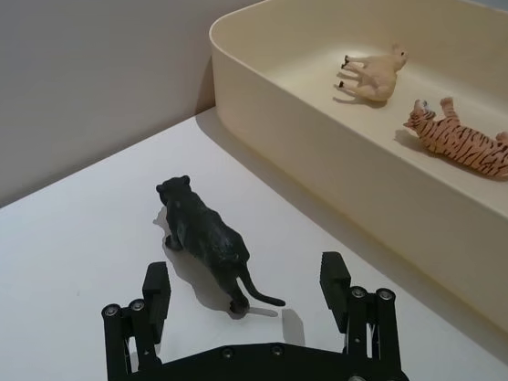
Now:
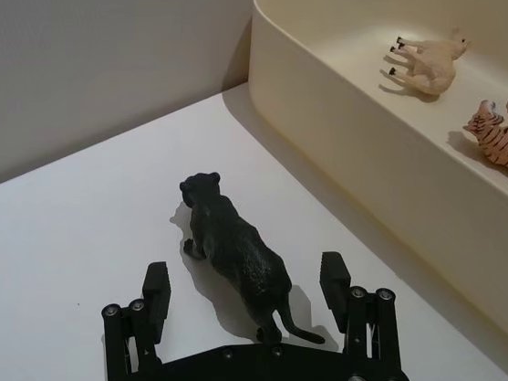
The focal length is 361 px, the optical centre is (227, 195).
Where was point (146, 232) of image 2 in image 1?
[133, 233]
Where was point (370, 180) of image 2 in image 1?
[318, 171]
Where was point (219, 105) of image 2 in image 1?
[193, 127]
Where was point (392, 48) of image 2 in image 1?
[342, 66]
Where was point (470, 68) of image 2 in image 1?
[413, 77]
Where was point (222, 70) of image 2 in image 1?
[193, 97]
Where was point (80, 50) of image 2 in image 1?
[69, 87]
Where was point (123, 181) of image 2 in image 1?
[112, 194]
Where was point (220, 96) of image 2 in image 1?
[193, 119]
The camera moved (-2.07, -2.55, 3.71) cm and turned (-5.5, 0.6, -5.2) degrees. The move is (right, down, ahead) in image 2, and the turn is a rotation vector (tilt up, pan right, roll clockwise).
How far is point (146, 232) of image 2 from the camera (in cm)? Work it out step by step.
In image 1: (133, 233)
Lens distortion: small
Without the rotation = (133, 233) rotated by (5.5, -0.6, 5.2) degrees = (128, 189)
Parallax in y = 189 - 232 = -43 px
Pixels from centre = 189 - 195 = -6 px
Depth = (focal length * move down - pixels from centre * move ahead) / parallax = (361 * (-2.55) - (-6) * 3.71) / (-43) = (-920.55 - (-22.26)) / (-43) = -898.29 / (-43) = 20.9 cm
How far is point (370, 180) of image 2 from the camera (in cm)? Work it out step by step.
In image 1: (318, 171)
Lens distortion: small
Without the rotation = (318, 171) rotated by (5.5, -0.6, 5.2) degrees = (318, 144)
Parallax in x = 318 - 370 = -52 px
Pixels from centre = 318 - 227 = 91 px
Depth = (focal length * move right - pixels from centre * move ahead) / parallax = (361 * (-2.07) - 91 * 3.71) / (-52) = (-747.27 - 337.61) / (-52) = -1084.88 / (-52) = 20.9 cm
